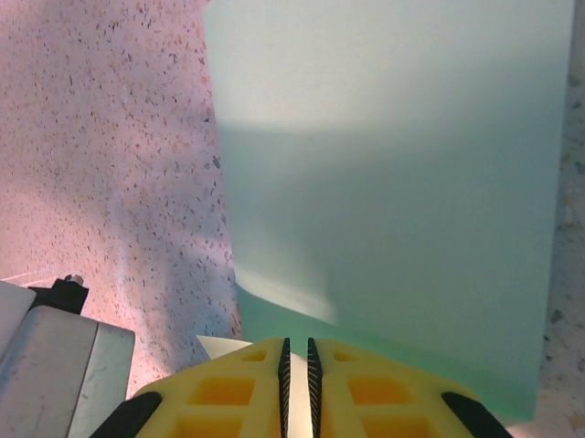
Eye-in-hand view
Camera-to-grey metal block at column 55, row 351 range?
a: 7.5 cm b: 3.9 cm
a

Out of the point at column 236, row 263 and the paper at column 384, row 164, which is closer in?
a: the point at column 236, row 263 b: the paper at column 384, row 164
b

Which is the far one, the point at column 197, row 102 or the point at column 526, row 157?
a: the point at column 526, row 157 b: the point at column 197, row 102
b

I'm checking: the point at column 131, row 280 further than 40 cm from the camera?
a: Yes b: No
b

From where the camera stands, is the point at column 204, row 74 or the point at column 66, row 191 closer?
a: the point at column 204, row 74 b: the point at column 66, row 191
a

